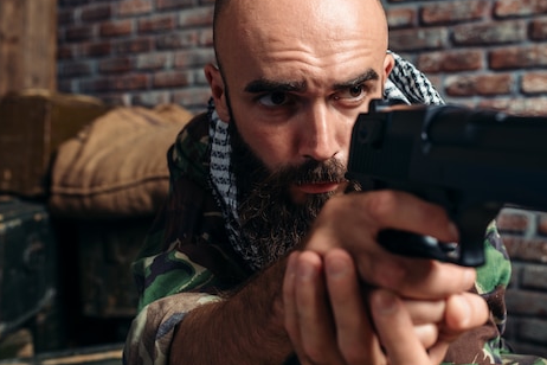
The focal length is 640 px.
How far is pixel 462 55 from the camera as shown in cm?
194

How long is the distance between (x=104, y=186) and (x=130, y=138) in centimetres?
21

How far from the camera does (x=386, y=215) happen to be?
51 cm

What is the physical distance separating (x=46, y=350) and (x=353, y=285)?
1.63m

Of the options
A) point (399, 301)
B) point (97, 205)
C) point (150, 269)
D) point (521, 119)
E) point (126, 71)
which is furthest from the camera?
point (126, 71)

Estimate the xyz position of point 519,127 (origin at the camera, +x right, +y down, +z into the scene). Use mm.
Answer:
(171, -38, 437)

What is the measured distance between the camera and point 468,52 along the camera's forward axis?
1.93 metres

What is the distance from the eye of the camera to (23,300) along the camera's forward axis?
183cm

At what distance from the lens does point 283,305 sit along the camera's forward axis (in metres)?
0.63

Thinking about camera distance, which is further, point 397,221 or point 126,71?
point 126,71

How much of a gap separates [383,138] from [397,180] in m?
0.05

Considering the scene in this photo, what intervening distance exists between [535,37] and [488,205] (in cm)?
154

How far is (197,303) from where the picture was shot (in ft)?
2.92

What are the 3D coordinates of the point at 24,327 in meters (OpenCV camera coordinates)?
(-0.72, 0.42, 1.90)

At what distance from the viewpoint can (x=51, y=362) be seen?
4.57 feet

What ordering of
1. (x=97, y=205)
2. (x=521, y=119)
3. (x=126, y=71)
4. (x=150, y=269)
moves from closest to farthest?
(x=521, y=119), (x=150, y=269), (x=97, y=205), (x=126, y=71)

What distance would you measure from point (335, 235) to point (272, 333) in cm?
18

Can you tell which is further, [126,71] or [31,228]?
[126,71]

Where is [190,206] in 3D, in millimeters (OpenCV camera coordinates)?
(-142, 41, 1104)

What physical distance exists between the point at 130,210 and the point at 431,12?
110 cm

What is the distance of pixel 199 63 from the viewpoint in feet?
8.10

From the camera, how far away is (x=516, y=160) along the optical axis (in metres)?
0.44
